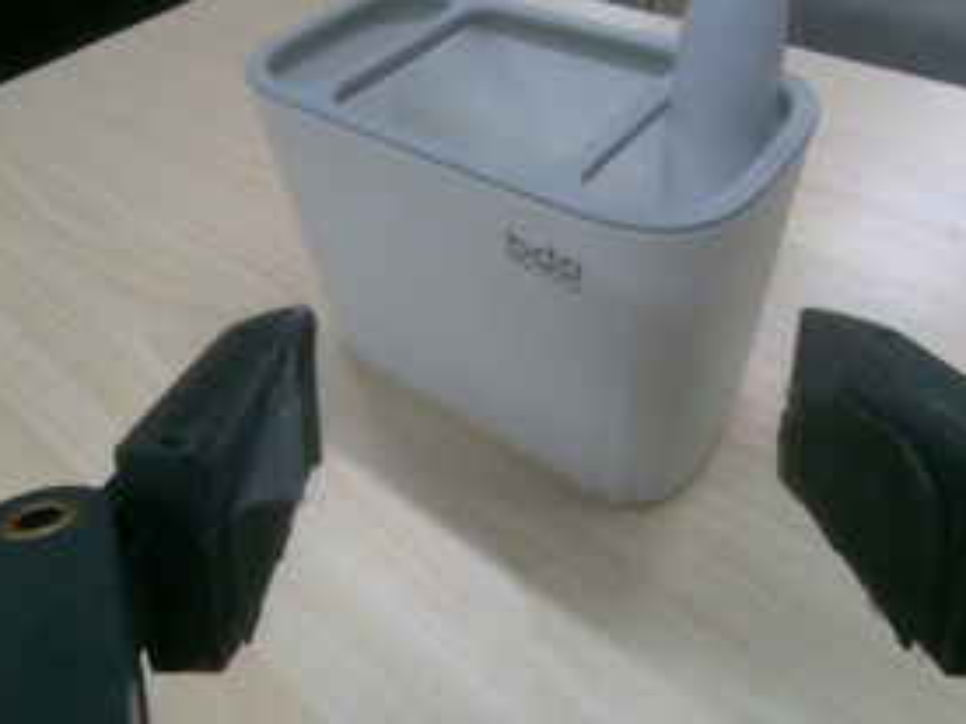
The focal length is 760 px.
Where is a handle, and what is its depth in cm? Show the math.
Location: (733, 26)
Opposite edges: (681, 39), (781, 53)
Apparent span = sqrt((781 - 681)**2 + (53 - 39)**2) = 101 px
True span ~ 2.1 cm
Distance from the camera = focal length * true span / apparent span = 760 * 2.1 / 101 = 15.8 cm
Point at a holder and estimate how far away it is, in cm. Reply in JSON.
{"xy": [530, 288], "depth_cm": 18.1}
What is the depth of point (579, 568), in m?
0.220
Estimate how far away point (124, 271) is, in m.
0.328
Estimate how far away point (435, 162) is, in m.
0.174
